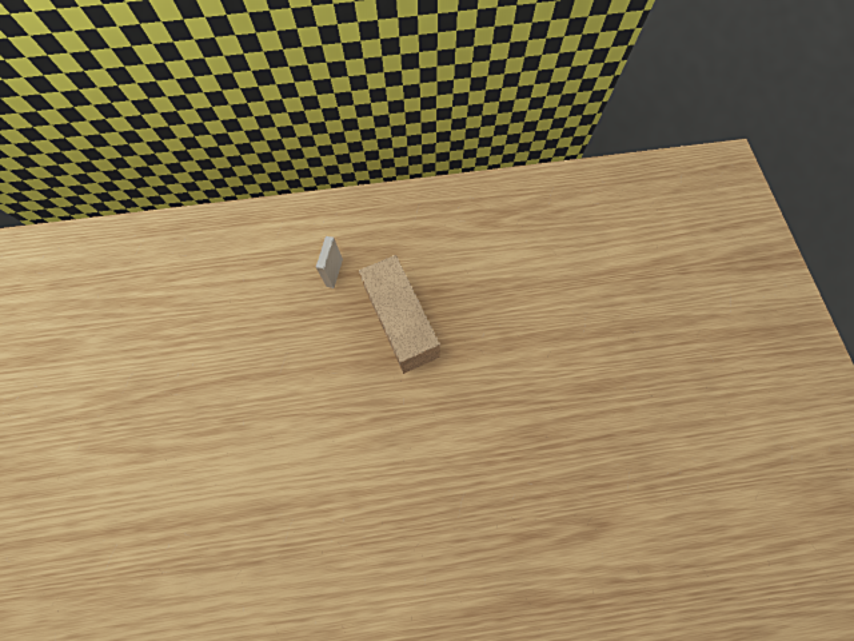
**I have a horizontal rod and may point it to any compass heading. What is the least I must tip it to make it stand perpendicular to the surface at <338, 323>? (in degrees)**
about 90 deg

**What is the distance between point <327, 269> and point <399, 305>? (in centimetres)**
about 8.8 centimetres

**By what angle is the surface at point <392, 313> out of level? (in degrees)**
about 0 deg

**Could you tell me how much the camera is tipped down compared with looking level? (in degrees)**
about 70 deg

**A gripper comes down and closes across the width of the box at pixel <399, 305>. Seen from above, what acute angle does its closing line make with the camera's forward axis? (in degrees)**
about 65 deg

